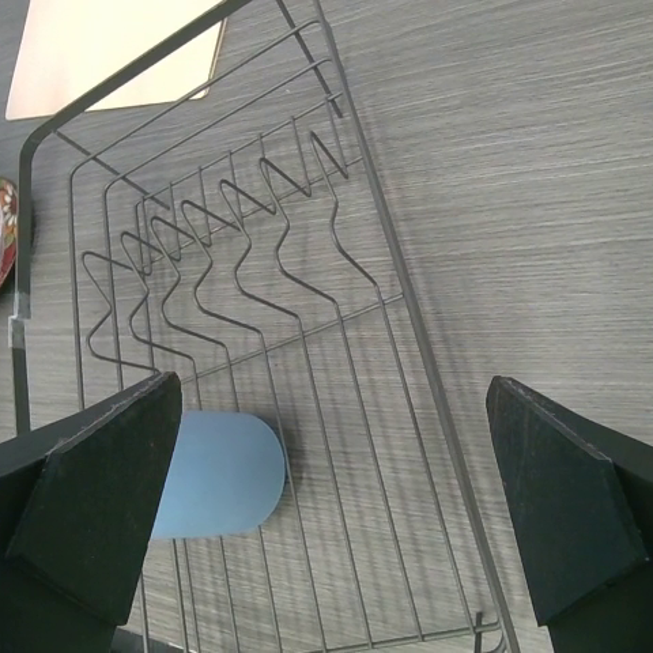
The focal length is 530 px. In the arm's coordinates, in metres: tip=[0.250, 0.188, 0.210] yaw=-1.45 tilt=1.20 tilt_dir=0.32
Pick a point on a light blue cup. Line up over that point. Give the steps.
Light blue cup: pixel (225, 479)
Where the gripper would land: (482, 437)
Offset right in the image ≈ -0.123 m
Offset up in the image ≈ -0.025 m
Image right, in the arm's axes = (cos(yaw), sin(yaw)) = (cos(-1.45), sin(-1.45)) = (0.121, -0.993)
Image up, in the arm's axes = (-sin(yaw), cos(yaw)) = (0.993, 0.121)
Move = offset right × image right + offset up × image up = -0.123 × (0.121, -0.993) + (-0.025) × (0.993, 0.121) = (-0.040, 0.119) m
Target = tip + move = (0.250, 0.188) + (-0.040, 0.119) = (0.210, 0.307) m
Length of the move = √((-0.040)² + 0.119²) = 0.126 m
Already lined up (within 0.02 m)? 0.126 ≥ 0.02, so no
